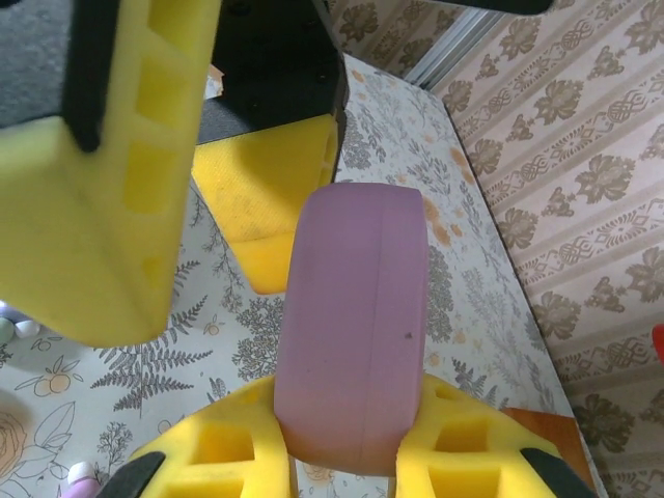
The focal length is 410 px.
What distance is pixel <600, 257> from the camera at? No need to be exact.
0.53 m
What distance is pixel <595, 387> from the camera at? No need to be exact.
0.52 m
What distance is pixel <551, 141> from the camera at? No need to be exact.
0.60 m
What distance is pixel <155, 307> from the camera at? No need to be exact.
0.07 m
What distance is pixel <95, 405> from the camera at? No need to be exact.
0.24 m
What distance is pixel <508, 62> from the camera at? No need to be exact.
0.67 m
